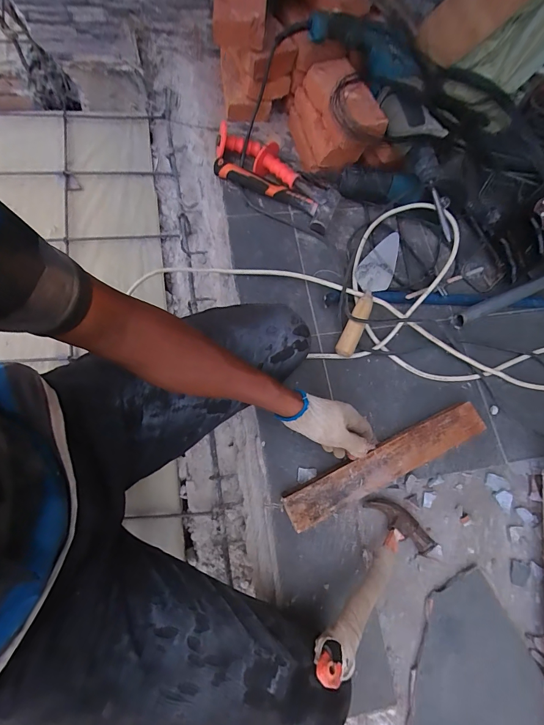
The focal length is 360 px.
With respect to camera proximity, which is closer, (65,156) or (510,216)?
(510,216)

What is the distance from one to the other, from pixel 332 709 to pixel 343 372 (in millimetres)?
473

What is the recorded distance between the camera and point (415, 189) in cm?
72.2

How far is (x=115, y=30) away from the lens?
2.420ft

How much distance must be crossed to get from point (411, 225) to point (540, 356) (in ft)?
1.24

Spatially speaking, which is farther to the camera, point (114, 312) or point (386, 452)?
point (386, 452)

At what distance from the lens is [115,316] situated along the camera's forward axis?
1.258 feet

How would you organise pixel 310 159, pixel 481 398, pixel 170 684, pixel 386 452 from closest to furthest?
1. pixel 170 684
2. pixel 386 452
3. pixel 481 398
4. pixel 310 159

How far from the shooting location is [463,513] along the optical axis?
2.062ft

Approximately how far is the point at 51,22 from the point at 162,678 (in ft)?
3.64

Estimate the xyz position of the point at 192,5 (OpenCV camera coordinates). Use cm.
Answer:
(-16.0, -72.2, 72.1)

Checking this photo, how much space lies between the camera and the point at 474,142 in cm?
77.7

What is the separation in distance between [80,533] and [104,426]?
12.2 cm

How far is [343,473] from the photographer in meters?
0.58

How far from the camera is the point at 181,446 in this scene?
0.51 metres

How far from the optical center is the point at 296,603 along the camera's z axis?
1.840 feet

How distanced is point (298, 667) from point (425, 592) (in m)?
0.27

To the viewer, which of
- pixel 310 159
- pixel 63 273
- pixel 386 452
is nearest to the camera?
pixel 63 273

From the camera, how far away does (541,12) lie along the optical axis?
0.77 metres

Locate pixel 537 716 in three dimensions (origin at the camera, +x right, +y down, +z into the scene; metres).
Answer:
(0.383, 0.511, 0.515)

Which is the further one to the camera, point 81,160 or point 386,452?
point 81,160

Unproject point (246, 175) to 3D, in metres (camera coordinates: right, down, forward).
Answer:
(-0.055, -0.397, 0.757)

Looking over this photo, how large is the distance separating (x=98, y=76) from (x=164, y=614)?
3.480ft
